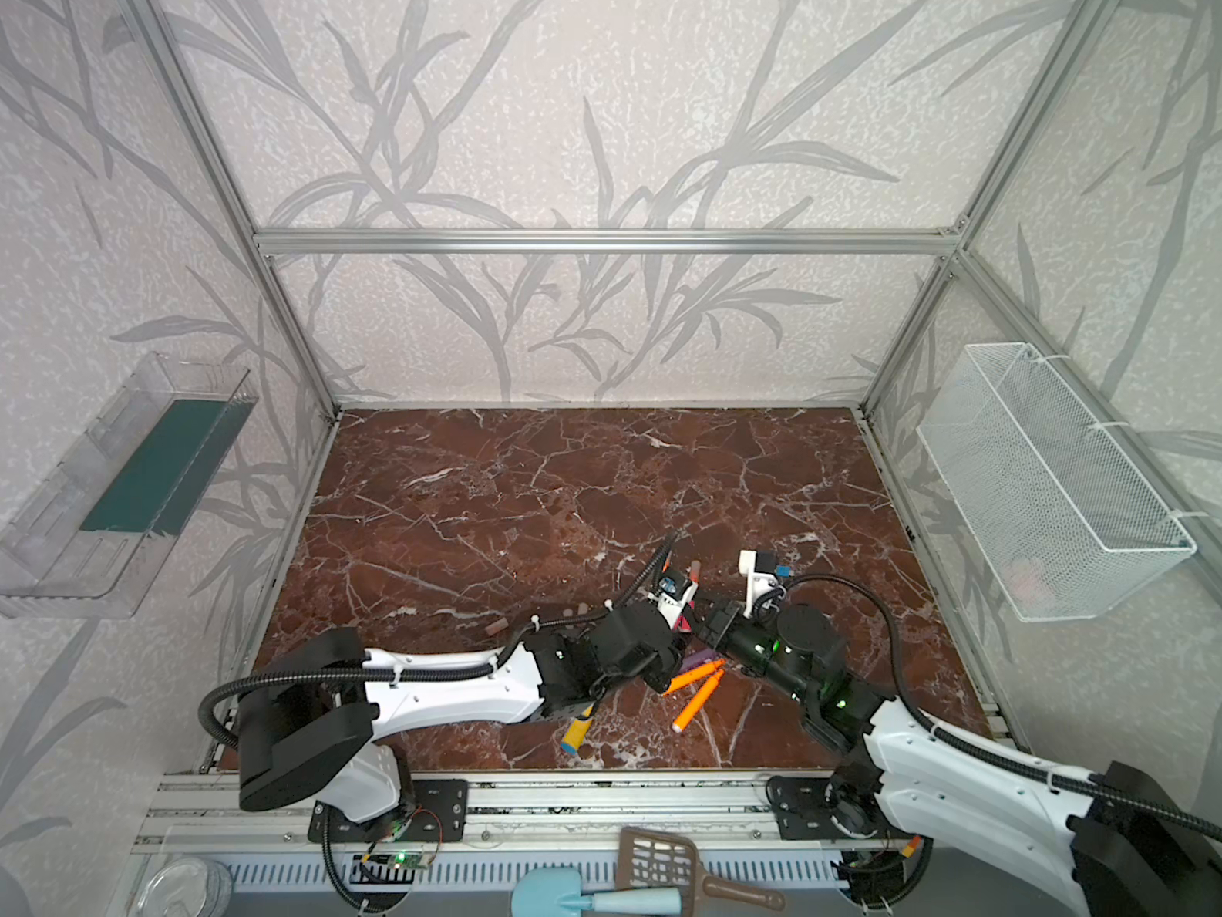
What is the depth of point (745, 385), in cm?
124.9
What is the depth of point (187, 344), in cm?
84.2
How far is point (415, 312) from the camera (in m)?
1.098
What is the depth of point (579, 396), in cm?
126.5
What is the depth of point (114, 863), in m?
0.701
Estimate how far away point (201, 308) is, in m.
0.869
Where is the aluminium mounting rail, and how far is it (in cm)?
(502, 808), 76.6 cm
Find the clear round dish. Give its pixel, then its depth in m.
(181, 878), 0.661 m
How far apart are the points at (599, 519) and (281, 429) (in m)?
0.640
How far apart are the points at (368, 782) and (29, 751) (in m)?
0.365
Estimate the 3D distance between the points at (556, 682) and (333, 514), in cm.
66.9
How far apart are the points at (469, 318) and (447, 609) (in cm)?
55.0
